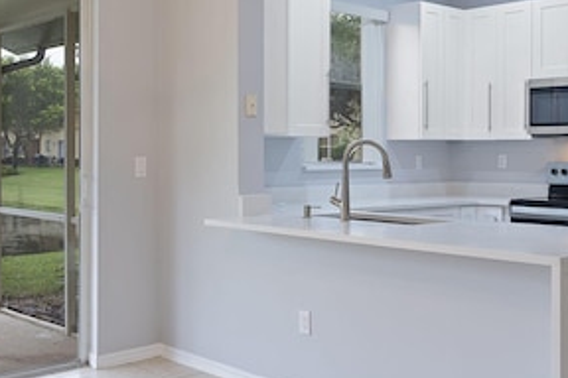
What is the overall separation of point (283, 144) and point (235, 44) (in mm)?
1232

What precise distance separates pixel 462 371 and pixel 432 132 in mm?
3014

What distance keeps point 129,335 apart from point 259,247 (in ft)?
3.50

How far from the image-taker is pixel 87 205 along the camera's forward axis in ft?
14.0

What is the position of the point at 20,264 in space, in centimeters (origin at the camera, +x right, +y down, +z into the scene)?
(-164, 47, 460)

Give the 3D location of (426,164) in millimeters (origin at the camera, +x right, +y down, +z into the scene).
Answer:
(1178, -215, 6354)

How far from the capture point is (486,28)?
592 cm

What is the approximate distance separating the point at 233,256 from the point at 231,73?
39.0 inches

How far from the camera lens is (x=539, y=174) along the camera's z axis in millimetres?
6036

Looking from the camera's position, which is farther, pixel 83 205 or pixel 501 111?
pixel 501 111

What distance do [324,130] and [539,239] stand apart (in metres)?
1.98

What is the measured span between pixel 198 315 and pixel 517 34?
326cm

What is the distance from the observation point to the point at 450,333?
10.3 feet

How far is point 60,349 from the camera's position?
14.8 ft

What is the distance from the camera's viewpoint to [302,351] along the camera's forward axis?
3.76m

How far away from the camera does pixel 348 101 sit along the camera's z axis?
18.8 ft

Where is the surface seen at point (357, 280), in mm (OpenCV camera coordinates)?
(329, 410, 3483)

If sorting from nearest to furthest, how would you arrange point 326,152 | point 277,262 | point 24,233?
point 277,262 → point 24,233 → point 326,152

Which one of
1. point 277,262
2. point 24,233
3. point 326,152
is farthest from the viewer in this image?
point 326,152

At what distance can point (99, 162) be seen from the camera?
422 cm

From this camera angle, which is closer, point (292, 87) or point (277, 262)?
point (277, 262)

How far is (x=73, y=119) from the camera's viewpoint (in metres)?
4.28

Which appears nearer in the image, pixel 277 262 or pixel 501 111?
pixel 277 262
